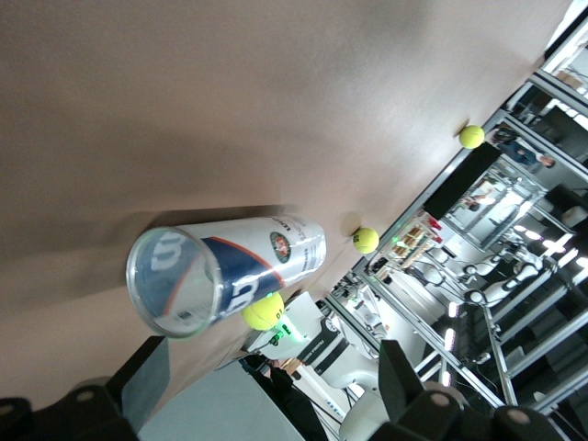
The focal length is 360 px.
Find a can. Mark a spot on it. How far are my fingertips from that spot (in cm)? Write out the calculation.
Where the fingertips would meet: pixel (274, 359), depth ≈ 16.4 cm
Can: pixel (193, 275), depth ≈ 24.9 cm
Forward = object depth − fingertip depth = 24.9 − 16.4 = 8.5 cm
Right of the fingertips ≈ -6.2 cm
Down from the fingertips ≈ -2.7 cm
Total distance = √(forward² + right² + down²) = √(8.5² + (-6.2)² + (-2.7)²) = 10.9 cm
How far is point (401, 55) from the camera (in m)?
0.343
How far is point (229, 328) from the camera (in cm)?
63.1
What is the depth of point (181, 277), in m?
0.252
